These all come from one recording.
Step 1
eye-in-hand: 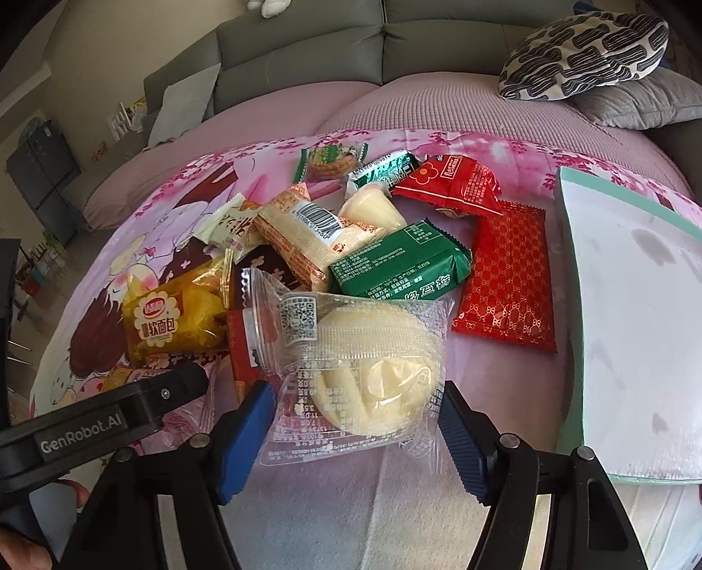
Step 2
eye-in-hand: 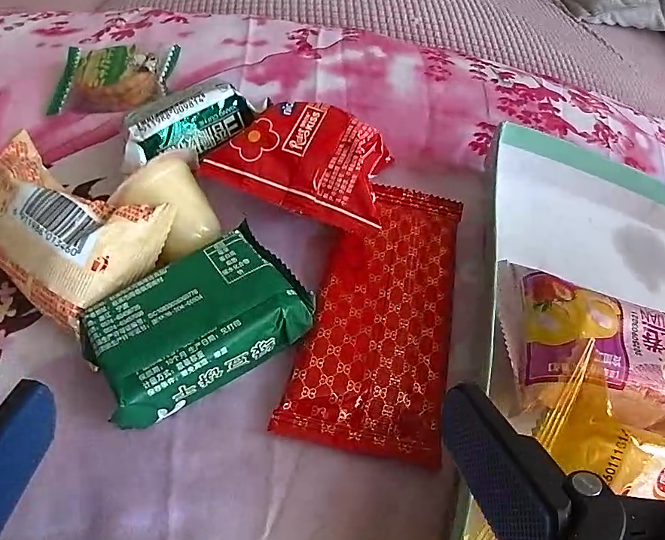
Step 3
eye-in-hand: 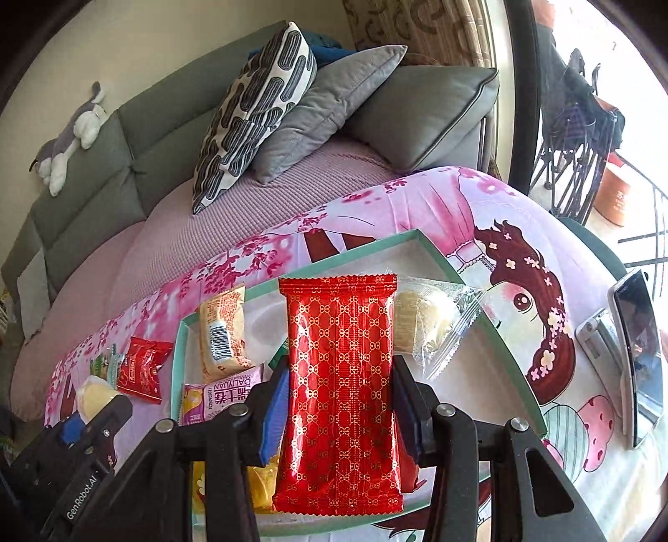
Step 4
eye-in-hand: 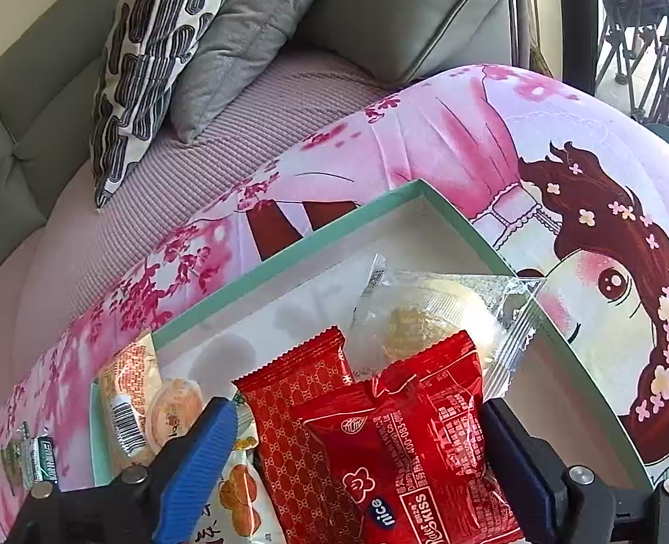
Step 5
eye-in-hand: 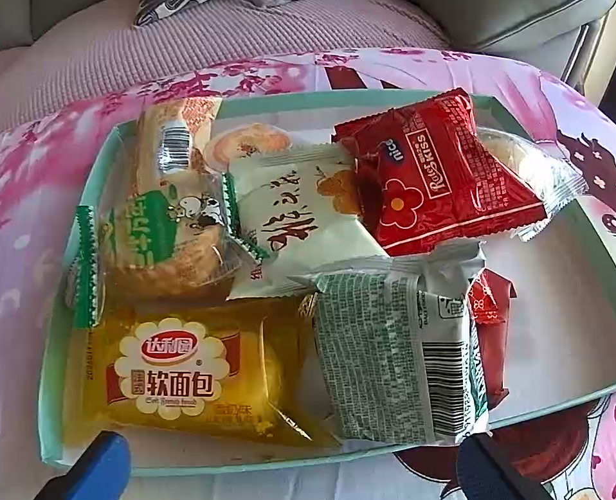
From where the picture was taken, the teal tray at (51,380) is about 14.1 cm away.
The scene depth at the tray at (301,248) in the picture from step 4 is 22.4 cm.
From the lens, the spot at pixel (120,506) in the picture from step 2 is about 12.8 cm away.
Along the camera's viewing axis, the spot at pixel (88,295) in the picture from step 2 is 14.5 cm out.
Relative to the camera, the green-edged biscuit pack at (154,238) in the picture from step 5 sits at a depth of 14.5 cm.
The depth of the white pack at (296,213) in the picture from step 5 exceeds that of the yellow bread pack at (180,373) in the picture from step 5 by 3.6 cm.
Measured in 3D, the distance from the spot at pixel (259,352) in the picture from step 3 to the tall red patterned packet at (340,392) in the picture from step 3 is 16.6 cm.
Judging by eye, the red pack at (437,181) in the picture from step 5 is 14.8 cm from the camera.
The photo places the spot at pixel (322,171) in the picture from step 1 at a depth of 27.6 cm.
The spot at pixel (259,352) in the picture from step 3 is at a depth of 24.5 cm.
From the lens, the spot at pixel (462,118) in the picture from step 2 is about 26.7 cm away.
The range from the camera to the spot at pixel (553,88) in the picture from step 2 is 30.8 cm.
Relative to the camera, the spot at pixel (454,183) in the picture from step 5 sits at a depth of 14.7 cm.
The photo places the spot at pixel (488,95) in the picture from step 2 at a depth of 28.7 cm.
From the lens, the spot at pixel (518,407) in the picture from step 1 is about 11.0 cm away.
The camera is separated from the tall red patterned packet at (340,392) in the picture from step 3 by 10.1 cm.
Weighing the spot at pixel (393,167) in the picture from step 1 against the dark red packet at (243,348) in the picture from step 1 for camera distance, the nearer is the dark red packet at (243,348) in the picture from step 1.
